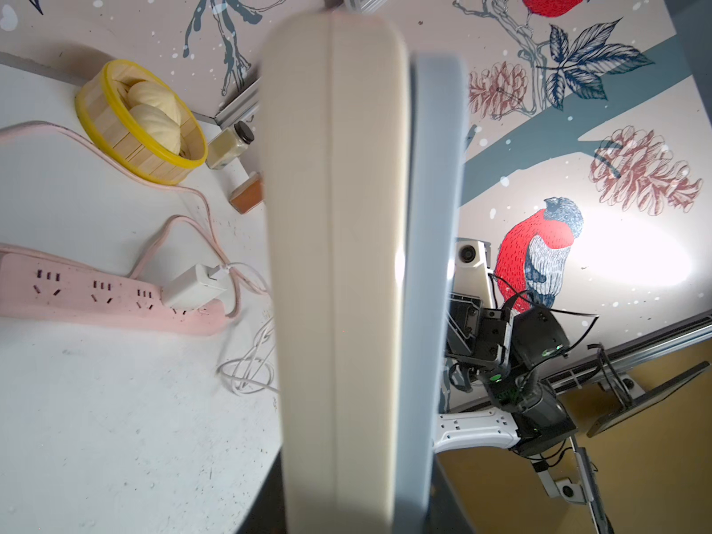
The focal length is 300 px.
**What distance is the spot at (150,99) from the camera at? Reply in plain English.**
In this image, the depth of the spot at (150,99) is roughly 438 millimetres.

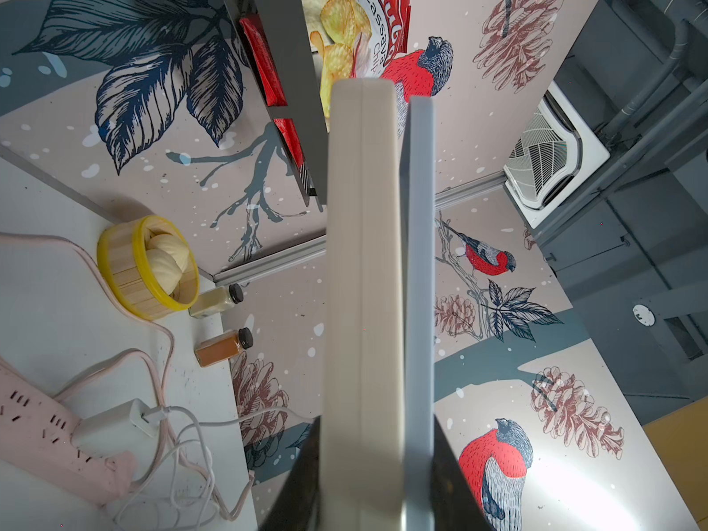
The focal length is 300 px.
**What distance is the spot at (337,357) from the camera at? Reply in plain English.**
In this image, the depth of the spot at (337,357) is roughly 70 millimetres.

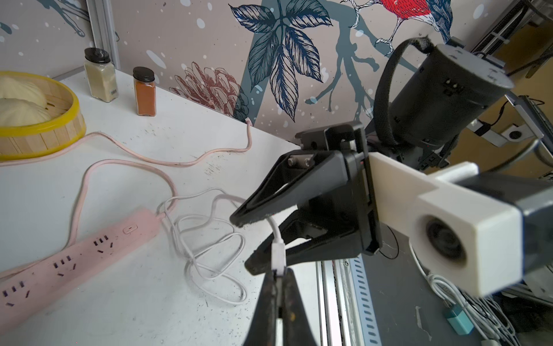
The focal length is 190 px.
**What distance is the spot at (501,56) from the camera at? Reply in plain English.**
In this image, the depth of the spot at (501,56) is roughly 518 millimetres.

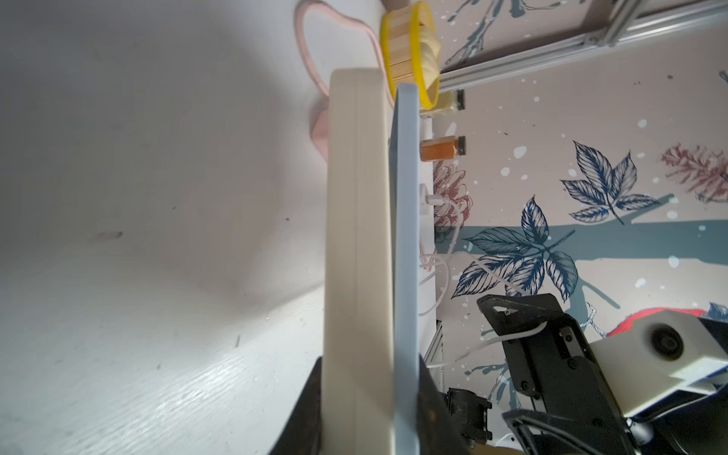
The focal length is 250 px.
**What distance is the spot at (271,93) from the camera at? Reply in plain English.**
In this image, the depth of the spot at (271,93) is roughly 224 millimetres.

